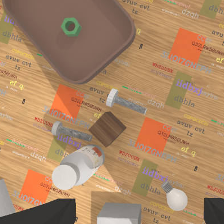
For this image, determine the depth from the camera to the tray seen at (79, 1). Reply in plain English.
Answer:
Measured from the camera, the tray seen at (79, 1) is 17.3 inches away.
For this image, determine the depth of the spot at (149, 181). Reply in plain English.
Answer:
Measured from the camera, the spot at (149, 181) is 16.8 inches away.
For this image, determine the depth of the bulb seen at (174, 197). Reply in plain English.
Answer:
Measured from the camera, the bulb seen at (174, 197) is 15.4 inches away.
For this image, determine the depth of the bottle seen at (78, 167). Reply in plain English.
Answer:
Measured from the camera, the bottle seen at (78, 167) is 13.3 inches away.
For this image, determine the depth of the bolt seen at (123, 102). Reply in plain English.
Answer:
Measured from the camera, the bolt seen at (123, 102) is 16.2 inches away.
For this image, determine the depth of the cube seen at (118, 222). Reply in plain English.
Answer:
Measured from the camera, the cube seen at (118, 222) is 14.9 inches away.
